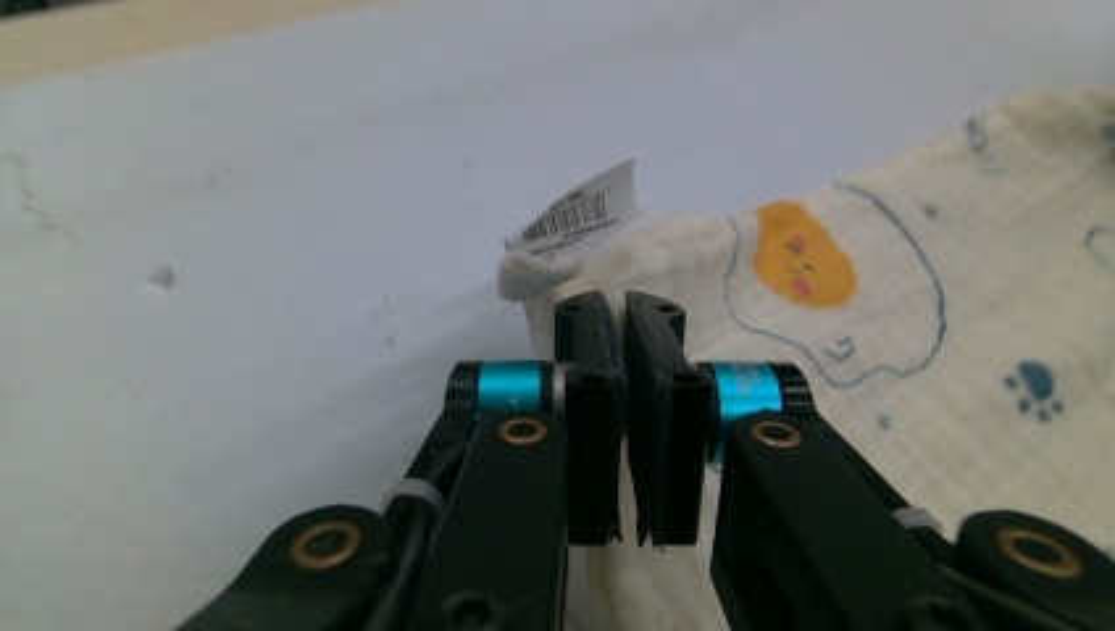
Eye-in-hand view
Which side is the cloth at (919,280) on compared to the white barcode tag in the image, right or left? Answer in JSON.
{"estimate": "right"}
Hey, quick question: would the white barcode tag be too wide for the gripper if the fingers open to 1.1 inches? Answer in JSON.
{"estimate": false}
